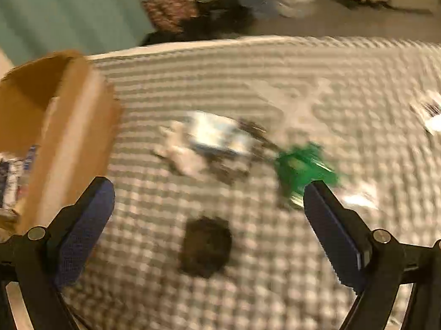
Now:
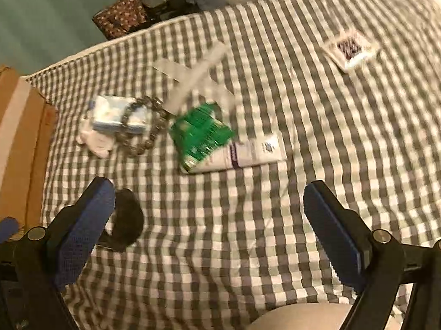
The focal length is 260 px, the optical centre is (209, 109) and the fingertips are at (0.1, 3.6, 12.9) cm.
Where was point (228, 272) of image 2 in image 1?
[318, 304]
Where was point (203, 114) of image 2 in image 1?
[312, 153]
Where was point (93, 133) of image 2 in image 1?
[187, 152]
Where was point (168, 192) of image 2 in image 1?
[265, 225]
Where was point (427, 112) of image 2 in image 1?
out of view
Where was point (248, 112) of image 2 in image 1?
[348, 157]
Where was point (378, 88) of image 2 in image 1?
out of view
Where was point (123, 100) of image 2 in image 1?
[222, 120]
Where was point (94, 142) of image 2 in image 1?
[185, 160]
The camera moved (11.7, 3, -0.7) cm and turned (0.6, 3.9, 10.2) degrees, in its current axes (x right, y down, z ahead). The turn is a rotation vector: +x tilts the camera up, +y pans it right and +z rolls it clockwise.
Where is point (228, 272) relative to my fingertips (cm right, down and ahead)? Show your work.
Same point in image 1: (318, 304)
Lens distortion: too large to triangulate
Estimated depth: about 20.8 cm
Right of the camera: about 1.8 cm
Down from the camera: about 15.3 cm
Offset = (right, down, depth) - fingertips = (1.8, 15.3, 20.8) - (0.1, 3.6, 12.9) = (1.7, 11.7, 7.9) cm
Between the fingers? no
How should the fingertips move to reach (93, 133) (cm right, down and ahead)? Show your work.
Same point in image 1: (187, 152)
Lens distortion: too large to triangulate
Estimated depth: about 33.5 cm
Right of the camera: about -16.2 cm
Down from the camera: about 3.4 cm
Offset = (right, down, depth) - fingertips = (-16.2, 3.4, 33.5) - (0.1, 3.6, 12.9) = (-16.3, -0.2, 20.6) cm
Between the fingers? no
